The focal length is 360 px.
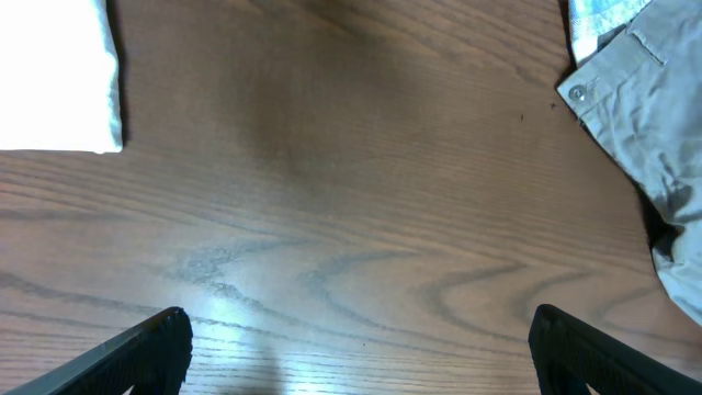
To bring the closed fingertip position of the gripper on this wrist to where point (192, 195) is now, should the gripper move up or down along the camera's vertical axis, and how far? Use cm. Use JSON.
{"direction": "up", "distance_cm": 3.6}

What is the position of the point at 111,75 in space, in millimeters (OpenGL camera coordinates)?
(-174, 89, -253)

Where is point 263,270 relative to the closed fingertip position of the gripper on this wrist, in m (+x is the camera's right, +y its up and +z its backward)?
(-0.075, -0.027, -0.205)

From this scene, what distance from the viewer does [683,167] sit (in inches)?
14.56

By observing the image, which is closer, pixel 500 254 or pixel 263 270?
pixel 263 270

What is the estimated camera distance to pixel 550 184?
1.175ft

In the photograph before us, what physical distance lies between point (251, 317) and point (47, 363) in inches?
5.95

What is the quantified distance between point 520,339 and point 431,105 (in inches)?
9.79

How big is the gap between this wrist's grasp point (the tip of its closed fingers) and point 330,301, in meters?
0.23

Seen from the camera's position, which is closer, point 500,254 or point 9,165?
point 9,165

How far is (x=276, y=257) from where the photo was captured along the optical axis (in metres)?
0.30

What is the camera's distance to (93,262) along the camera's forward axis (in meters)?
0.27

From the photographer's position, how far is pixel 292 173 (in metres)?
0.30

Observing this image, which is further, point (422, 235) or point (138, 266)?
point (422, 235)

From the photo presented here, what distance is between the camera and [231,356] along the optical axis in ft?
0.97

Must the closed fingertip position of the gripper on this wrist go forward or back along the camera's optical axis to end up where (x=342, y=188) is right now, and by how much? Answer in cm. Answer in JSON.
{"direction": "forward", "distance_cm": 21.7}

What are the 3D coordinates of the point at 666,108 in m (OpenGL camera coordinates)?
(0.335, 0.097, -0.378)

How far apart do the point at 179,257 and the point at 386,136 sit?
7.92 inches

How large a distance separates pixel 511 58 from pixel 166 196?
33.7 centimetres

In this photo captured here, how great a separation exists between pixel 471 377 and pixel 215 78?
0.36m

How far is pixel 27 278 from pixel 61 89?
14.2 centimetres

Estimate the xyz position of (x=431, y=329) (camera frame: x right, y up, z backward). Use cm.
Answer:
(7.4, -12.3, -33.5)

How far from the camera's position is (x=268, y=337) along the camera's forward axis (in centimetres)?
30.3

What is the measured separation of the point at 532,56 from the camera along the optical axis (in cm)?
35.0

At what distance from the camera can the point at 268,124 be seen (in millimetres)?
297
